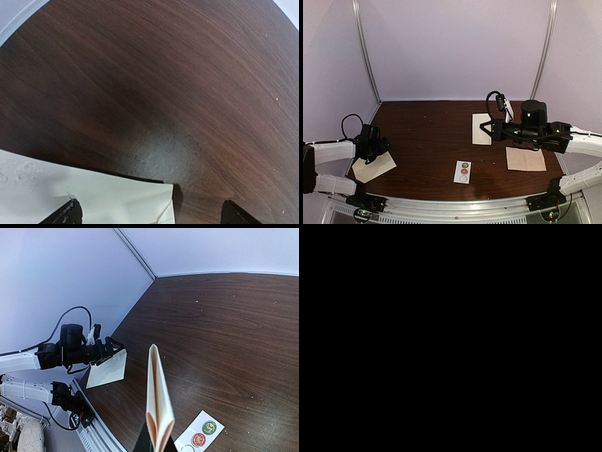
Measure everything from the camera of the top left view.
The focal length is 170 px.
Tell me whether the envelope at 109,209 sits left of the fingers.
yep
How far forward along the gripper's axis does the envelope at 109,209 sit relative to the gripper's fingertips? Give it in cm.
roughly 0.9 centimetres
